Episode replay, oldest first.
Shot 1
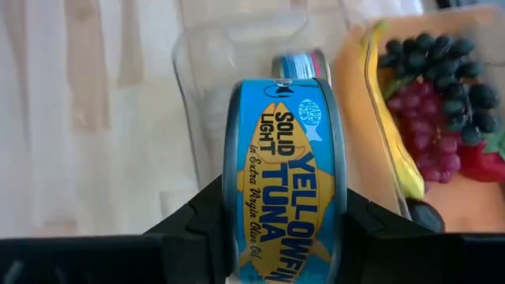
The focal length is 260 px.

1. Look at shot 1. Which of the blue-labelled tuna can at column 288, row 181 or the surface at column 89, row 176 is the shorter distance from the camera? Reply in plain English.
When the blue-labelled tuna can at column 288, row 181 and the surface at column 89, row 176 are compared by distance to the camera, the closer is the blue-labelled tuna can at column 288, row 181.
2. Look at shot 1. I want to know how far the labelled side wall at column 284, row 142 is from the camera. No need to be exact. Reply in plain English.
The distance from the camera to the labelled side wall at column 284, row 142 is 71 millimetres.
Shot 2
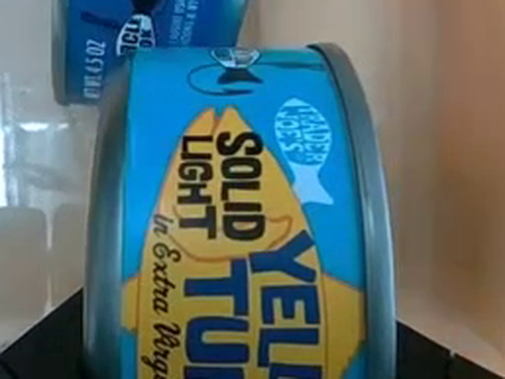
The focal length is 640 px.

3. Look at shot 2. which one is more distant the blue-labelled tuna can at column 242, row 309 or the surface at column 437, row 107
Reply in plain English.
In terms of distance to the camera, between the blue-labelled tuna can at column 242, row 309 and the surface at column 437, row 107 the larger belongs to the surface at column 437, row 107.
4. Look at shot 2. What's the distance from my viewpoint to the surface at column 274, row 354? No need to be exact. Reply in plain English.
The range from the camera to the surface at column 274, row 354 is 69 millimetres.
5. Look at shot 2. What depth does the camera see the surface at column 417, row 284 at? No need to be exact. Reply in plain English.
From where the picture was taken, the surface at column 417, row 284 is about 206 millimetres away.
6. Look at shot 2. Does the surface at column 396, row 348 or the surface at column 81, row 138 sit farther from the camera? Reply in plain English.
Seen from the camera, of the surface at column 396, row 348 and the surface at column 81, row 138 the further one is the surface at column 81, row 138.
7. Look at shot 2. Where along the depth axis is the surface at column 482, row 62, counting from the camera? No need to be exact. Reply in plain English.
The distance between the lens and the surface at column 482, row 62 is 191 millimetres.
